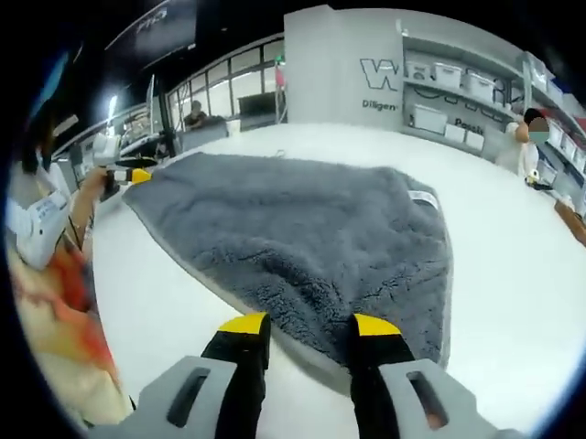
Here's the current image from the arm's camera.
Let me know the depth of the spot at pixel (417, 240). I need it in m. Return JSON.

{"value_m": 0.171}

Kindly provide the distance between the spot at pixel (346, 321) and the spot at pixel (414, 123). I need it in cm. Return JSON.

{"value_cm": 239.6}

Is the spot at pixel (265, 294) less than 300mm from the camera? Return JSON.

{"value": true}

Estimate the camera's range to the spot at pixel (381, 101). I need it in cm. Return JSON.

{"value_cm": 204.5}

